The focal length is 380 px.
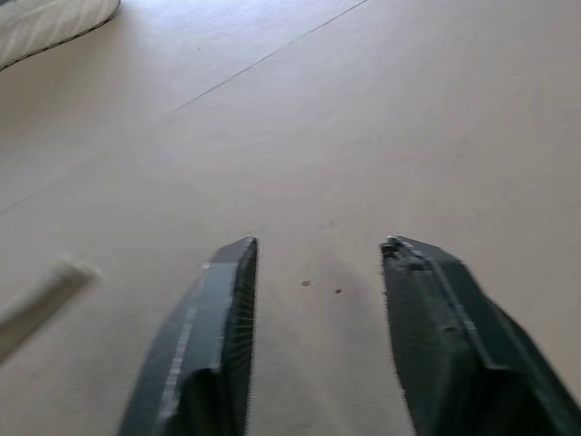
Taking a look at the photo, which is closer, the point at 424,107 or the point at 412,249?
the point at 412,249

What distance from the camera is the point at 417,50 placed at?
8.15 inches

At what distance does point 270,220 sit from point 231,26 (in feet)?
0.663

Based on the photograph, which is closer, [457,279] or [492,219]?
[457,279]

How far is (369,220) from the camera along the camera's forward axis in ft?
0.466

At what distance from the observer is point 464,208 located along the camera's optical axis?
137 mm

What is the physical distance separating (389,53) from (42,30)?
0.290 m

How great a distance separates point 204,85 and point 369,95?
109mm

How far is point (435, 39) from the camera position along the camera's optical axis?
0.210m

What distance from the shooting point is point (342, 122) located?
0.185 m

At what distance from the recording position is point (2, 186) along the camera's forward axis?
8.76 inches

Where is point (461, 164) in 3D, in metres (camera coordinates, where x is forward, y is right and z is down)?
(0.150, 0.068, -0.021)

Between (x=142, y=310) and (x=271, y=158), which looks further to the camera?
(x=271, y=158)

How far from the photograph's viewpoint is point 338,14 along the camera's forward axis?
25.6 centimetres

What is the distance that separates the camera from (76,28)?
0.324 m

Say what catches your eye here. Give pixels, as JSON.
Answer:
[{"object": "blurred pale strip", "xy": [29, 306]}]

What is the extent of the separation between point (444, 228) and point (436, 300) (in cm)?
7.0

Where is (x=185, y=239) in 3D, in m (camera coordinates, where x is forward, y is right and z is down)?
(0.158, -0.044, 0.009)
